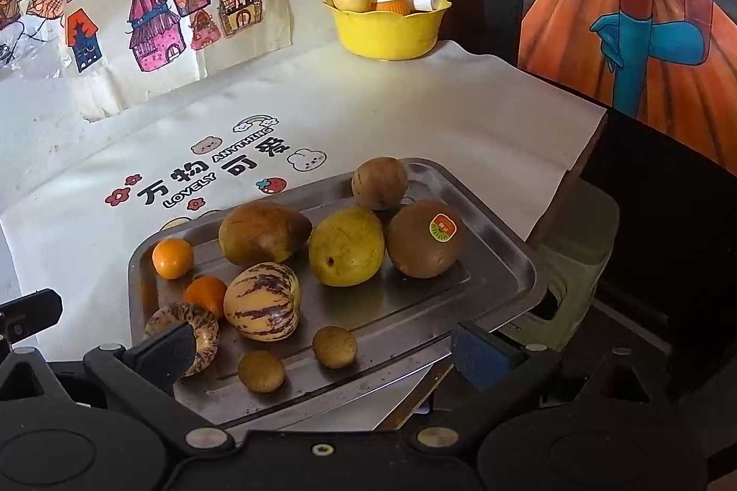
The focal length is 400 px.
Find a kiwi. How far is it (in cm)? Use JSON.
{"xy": [425, 235], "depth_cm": 26.7}
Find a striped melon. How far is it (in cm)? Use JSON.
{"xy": [264, 298], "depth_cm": 24.1}
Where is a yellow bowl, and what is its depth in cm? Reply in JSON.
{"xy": [384, 35], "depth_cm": 54.9}
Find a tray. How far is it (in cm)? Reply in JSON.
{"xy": [402, 319], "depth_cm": 27.1}
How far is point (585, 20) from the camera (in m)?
0.590
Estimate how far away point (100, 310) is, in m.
0.292
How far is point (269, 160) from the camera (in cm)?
42.9
